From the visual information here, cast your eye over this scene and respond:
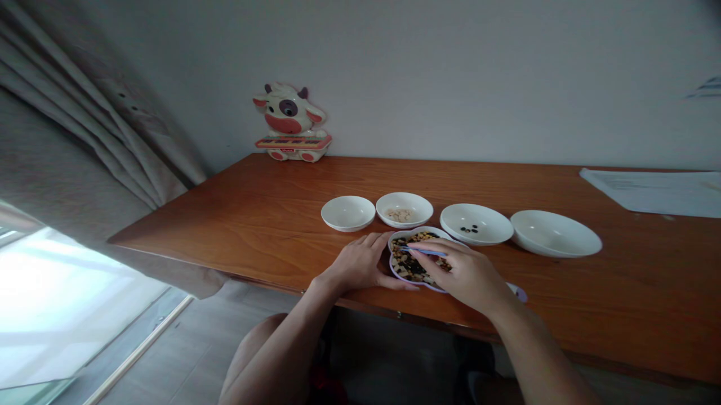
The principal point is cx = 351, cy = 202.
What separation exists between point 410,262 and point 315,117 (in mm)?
626

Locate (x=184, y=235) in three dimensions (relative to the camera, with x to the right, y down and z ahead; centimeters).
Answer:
(-42.9, 11.4, 44.8)

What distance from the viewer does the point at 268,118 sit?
1.993ft

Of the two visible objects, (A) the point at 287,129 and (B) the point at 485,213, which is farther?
(A) the point at 287,129

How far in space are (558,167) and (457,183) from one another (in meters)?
0.318

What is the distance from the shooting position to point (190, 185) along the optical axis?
0.612m

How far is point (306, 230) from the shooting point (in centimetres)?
41.5

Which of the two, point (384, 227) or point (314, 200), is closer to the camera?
point (384, 227)

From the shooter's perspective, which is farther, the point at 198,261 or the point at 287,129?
the point at 287,129

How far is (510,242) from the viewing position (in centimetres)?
32.8

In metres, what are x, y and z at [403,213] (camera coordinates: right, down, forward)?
(0.125, 0.037, 0.416)

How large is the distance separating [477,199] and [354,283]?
408 mm

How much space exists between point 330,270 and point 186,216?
50.1cm

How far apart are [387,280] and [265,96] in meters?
0.743

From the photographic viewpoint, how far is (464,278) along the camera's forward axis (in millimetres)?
214

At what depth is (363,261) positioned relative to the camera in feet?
0.937

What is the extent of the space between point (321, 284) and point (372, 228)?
0.185m

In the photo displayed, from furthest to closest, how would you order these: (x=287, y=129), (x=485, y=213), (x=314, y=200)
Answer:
(x=287, y=129)
(x=314, y=200)
(x=485, y=213)

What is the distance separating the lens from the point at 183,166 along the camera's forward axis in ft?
1.893

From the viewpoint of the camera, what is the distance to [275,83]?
523 millimetres

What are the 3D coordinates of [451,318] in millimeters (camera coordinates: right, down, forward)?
(151, 231, 260)

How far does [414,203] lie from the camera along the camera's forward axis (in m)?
0.401

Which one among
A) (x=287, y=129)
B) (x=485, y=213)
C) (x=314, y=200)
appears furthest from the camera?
(x=287, y=129)
